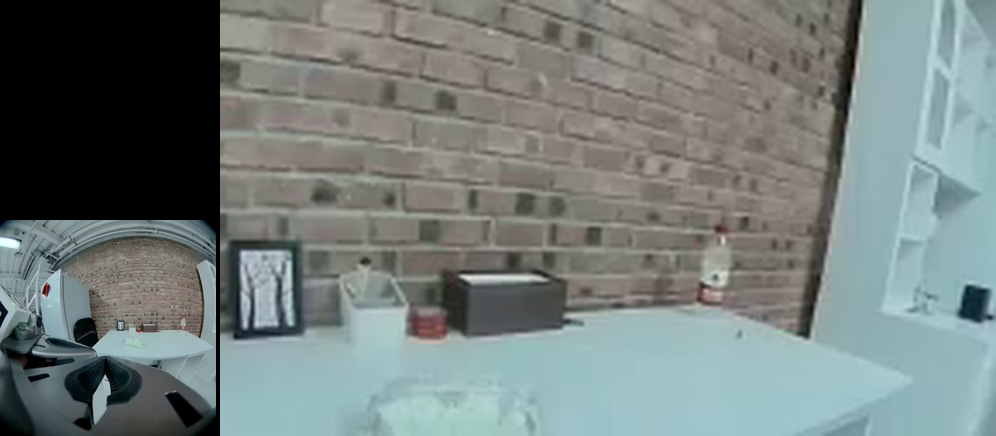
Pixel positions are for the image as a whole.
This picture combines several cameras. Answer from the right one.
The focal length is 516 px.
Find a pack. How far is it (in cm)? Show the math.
Location: (451, 423)
Edge pixels: (362, 420), (541, 420)
Size in pixels = 541 - 362 = 179 px
True size ≈ 17.5 cm
Distance = focal length × true size / size in pixels = 516 × 17.5 / 179 = 50.4 cm
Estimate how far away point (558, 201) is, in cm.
105.2
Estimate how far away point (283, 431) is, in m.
0.469
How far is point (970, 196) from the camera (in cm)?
235.4
